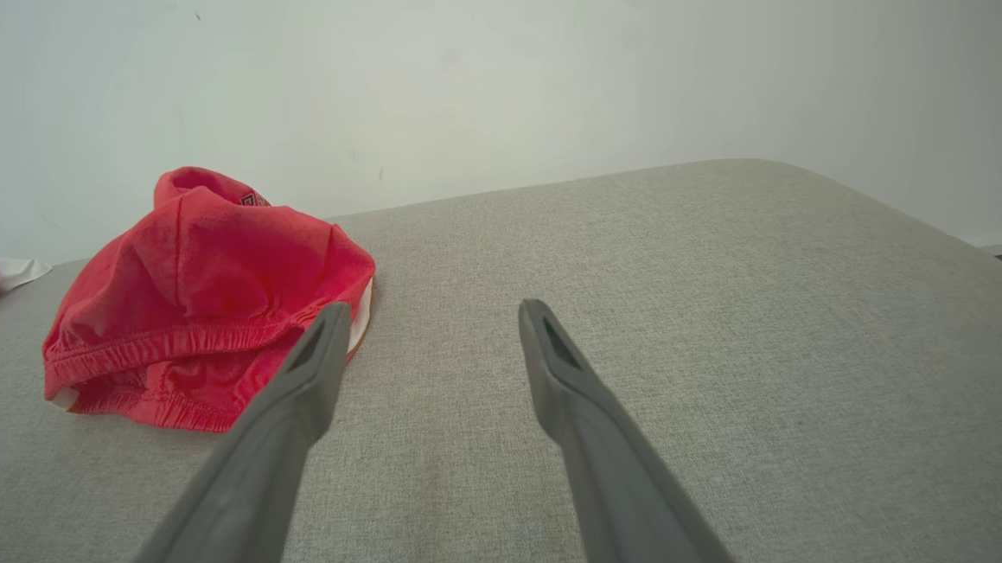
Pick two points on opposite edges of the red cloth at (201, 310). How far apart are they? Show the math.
Physical size ≈ 15.3 cm
Edges: (115, 412), (289, 208)
Apparent size = √((289 - 115)² + (412 - 208)²) = 268 px
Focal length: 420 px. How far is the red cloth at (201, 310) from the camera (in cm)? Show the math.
Distance from the camera = focal length × physical size / apparent size = 420 × 15.3 / 268 = 24.0 cm
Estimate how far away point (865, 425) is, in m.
0.180
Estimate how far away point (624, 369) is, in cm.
22.4
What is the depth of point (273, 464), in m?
0.068
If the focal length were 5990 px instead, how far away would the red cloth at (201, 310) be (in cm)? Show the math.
Distance from the camera = focal length × physical size / apparent size = 5990 × 15.3 / 268 = 342.0 cm
